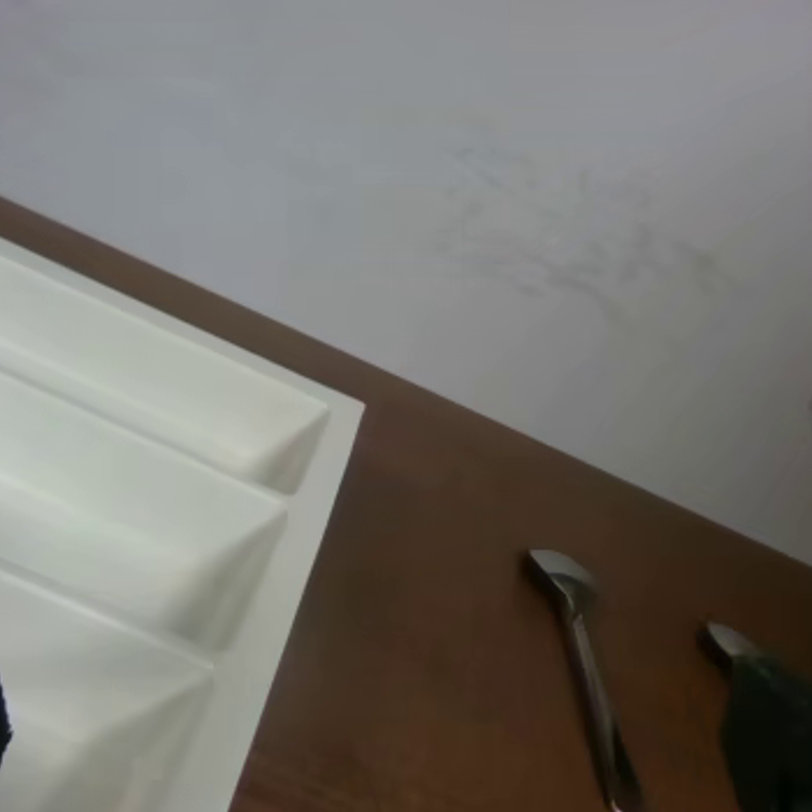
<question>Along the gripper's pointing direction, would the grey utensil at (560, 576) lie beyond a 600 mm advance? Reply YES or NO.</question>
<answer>NO</answer>
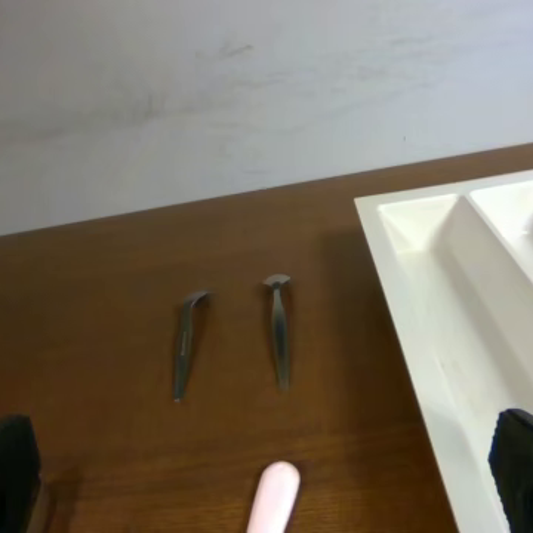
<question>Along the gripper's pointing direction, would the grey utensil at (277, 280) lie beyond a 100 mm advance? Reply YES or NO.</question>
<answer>YES</answer>
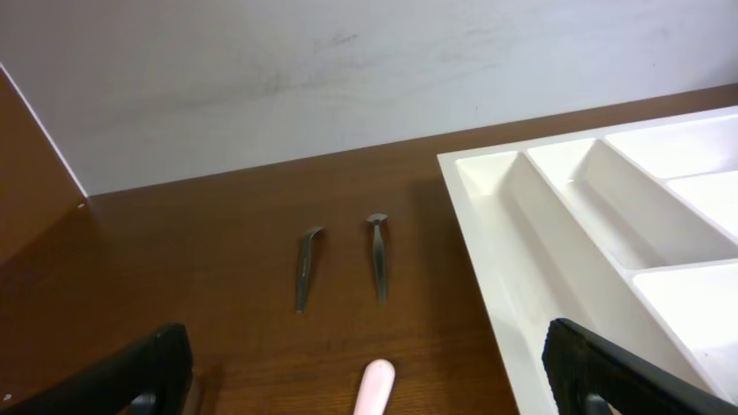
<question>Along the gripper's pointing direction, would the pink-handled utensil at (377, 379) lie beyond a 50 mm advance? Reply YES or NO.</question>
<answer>YES</answer>
